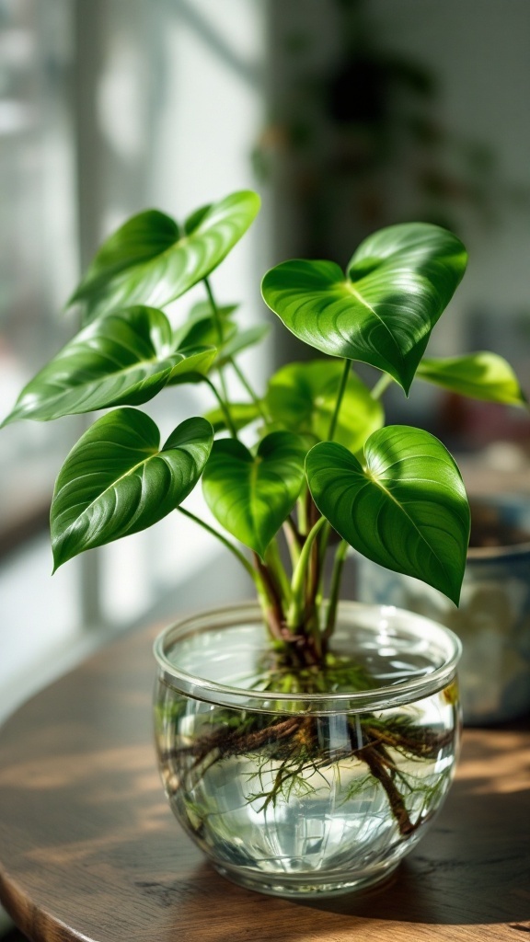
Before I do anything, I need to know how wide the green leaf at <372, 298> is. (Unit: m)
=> Probably around 0.089 m.
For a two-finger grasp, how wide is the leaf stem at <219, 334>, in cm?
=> 0.4 cm wide.
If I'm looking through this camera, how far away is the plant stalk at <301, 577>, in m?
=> Somewhere near 0.781 m.
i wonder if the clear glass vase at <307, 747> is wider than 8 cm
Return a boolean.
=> True
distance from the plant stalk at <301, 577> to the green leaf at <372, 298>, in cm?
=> It's about 15.7 cm.
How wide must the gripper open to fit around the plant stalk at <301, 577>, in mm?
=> Approximately 7 mm.
